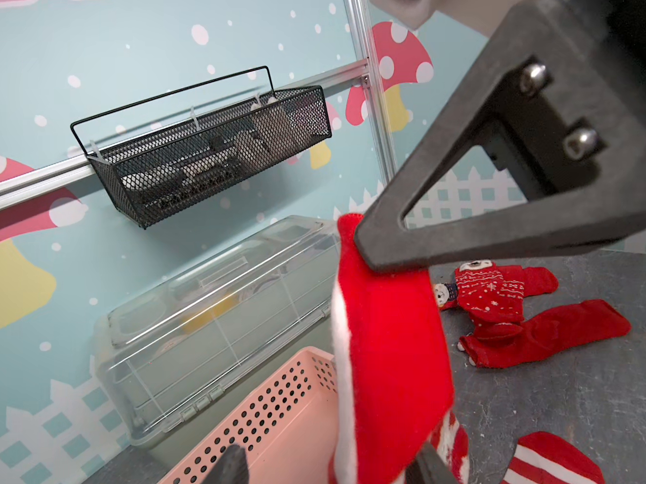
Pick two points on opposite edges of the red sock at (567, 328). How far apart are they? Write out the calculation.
Actual size: about 22.0 cm
Opposite edges: (469, 354), (621, 315)
Size in pixels = sqrt((621 - 469)^2 + (354 - 315)^2) = 157 px
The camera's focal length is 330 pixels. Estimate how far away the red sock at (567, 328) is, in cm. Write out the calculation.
Depth = focal length * actual size / size in pixels = 330 * 22.0 / 157 = 46.2 cm
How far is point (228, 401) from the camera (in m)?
0.468
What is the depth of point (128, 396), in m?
0.401
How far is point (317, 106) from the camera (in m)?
0.592
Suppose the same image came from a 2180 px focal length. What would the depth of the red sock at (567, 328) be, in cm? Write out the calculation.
Depth = focal length * actual size / size in pixels = 2180 * 22.0 / 157 = 305.5 cm
